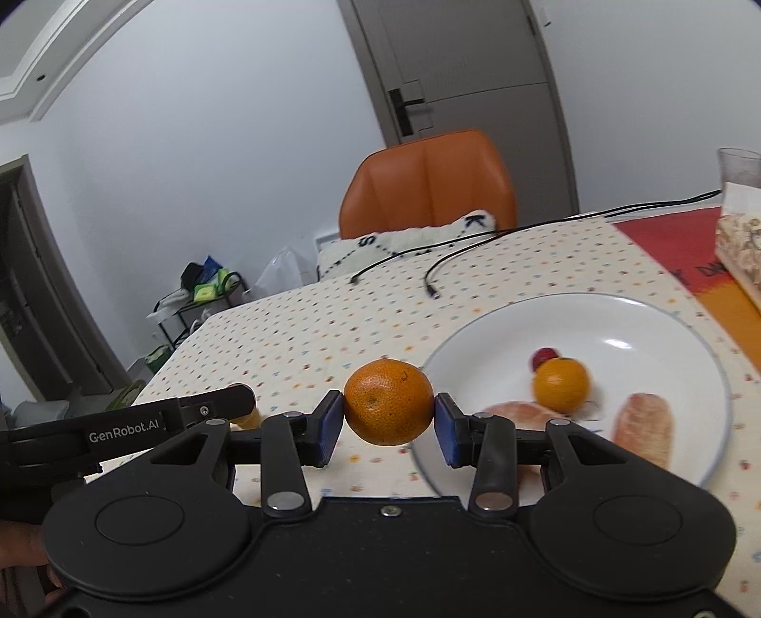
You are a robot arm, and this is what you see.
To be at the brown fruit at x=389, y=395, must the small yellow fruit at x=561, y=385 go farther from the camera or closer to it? Closer
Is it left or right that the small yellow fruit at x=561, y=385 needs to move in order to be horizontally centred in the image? Left
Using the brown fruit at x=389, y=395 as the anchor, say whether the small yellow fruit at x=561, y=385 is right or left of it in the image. Right
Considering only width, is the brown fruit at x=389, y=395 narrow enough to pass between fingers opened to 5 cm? Yes
